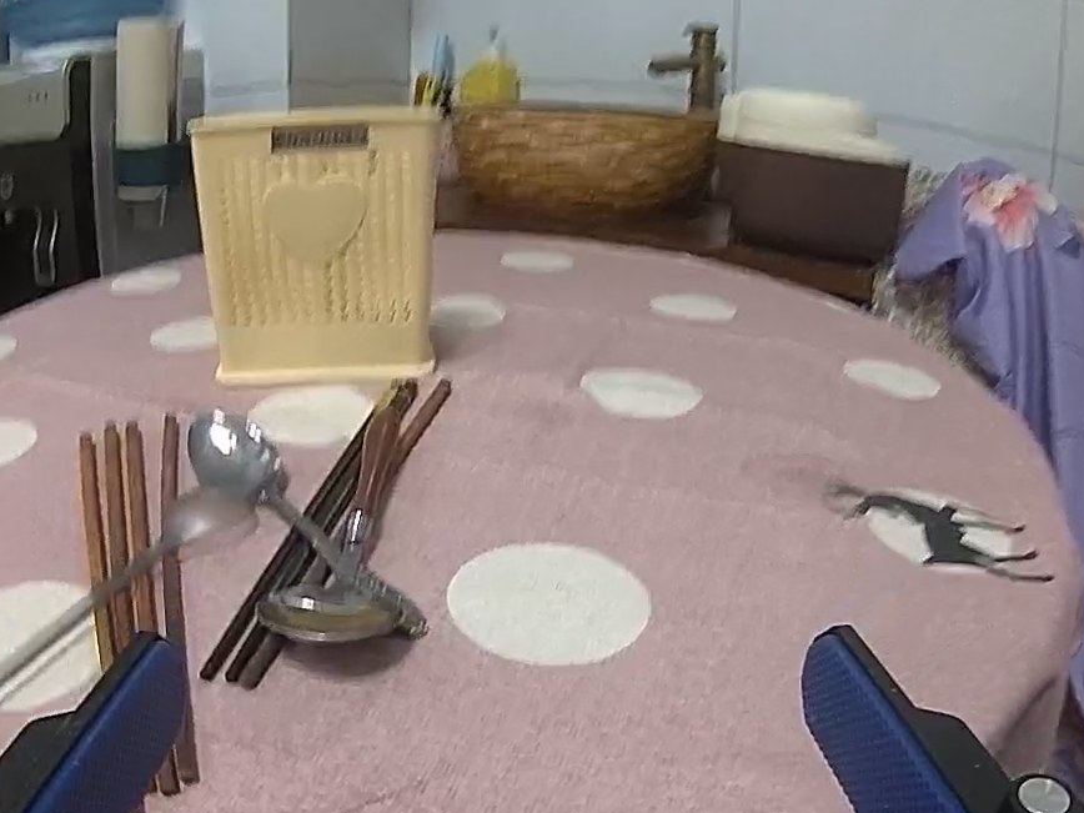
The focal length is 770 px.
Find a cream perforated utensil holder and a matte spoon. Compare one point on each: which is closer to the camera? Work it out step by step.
Cream perforated utensil holder: at (312, 205), depth ≈ 40.6 cm
Matte spoon: at (236, 458), depth ≈ 31.1 cm
Depths: 31.1 < 40.6
Answer: matte spoon
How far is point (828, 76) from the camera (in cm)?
111.0
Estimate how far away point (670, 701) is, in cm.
20.9
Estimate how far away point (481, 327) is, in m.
0.533
